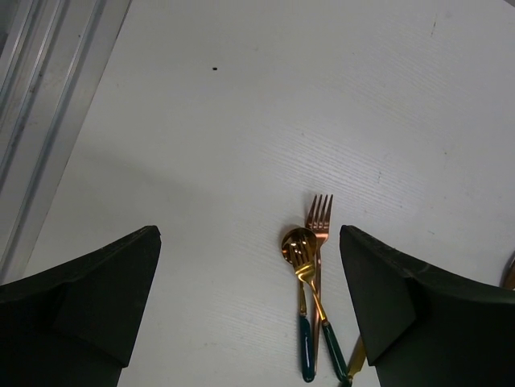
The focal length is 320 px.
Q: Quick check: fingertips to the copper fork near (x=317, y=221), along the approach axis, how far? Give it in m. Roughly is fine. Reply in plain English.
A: Counting only the direction the gripper points, the copper fork near (x=317, y=221) is ahead of the jaw tips by 0.11 m.
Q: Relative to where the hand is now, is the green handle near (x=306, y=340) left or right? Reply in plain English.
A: To bring the tool in line with the green handle near (x=306, y=340), nudge it right.
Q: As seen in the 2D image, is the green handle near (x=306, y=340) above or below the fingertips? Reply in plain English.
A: In the 2D image, the green handle near (x=306, y=340) is below the fingertips.
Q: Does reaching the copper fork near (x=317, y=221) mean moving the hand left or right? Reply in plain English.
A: Relative to my fingers, the copper fork near (x=317, y=221) is on my right.
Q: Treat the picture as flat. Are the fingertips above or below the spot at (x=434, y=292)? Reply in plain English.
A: In the picture, the fingertips are above the spot at (x=434, y=292).
